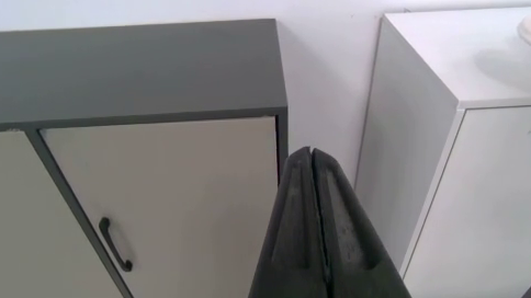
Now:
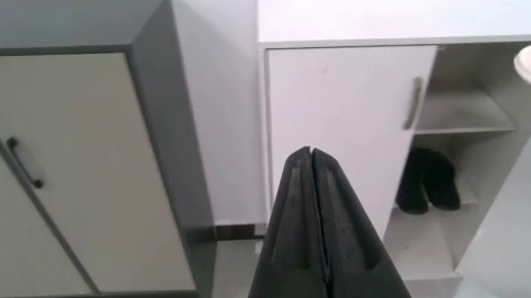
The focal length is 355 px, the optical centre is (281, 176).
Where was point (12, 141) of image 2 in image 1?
[106, 222]
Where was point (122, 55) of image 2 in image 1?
[273, 119]
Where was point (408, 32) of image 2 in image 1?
out of view
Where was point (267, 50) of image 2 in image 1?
[467, 111]
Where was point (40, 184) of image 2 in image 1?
[129, 267]
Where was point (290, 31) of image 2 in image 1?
[485, 81]
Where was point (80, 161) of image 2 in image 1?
[186, 241]
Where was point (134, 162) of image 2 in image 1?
[253, 239]
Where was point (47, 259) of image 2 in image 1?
out of view
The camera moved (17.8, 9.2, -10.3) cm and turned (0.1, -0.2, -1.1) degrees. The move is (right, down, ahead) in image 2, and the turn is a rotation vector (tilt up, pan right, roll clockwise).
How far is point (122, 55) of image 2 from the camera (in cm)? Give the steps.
Same point in image 1: (273, 119)
Lens distortion: small
Without the rotation = (273, 119) rotated by (-0.1, 0.2, 1.1) degrees = (275, 120)
Shift in x = 275 − 122 = 153 px
Pixels from centre = 275 − 281 = -6 px
Depth = (focal length × move right − pixels from centre × move ahead) ÷ shift = (355 × 17.8 − (-6) × (-10.3)) ÷ 153 = (6319 − 61.8) ÷ 153 = 6257.2 ÷ 153 = 40.9 cm
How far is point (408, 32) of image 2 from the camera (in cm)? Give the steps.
Same point in image 1: out of view, so can't triangulate
Estimated depth ≈ 41.4 cm
